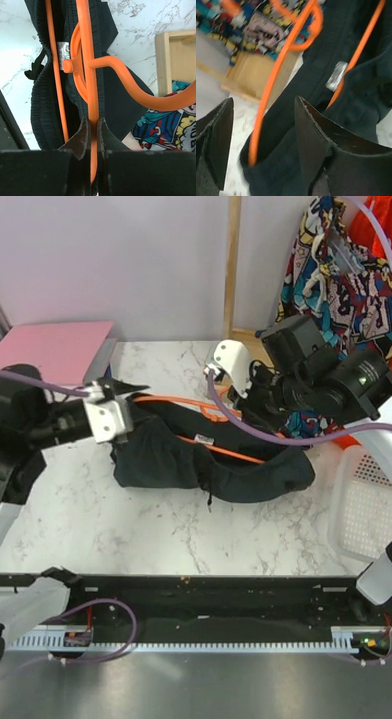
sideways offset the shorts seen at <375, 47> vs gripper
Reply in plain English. About 14.5 cm to the right, I think.
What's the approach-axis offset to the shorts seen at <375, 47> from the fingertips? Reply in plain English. 12.9 cm ahead.
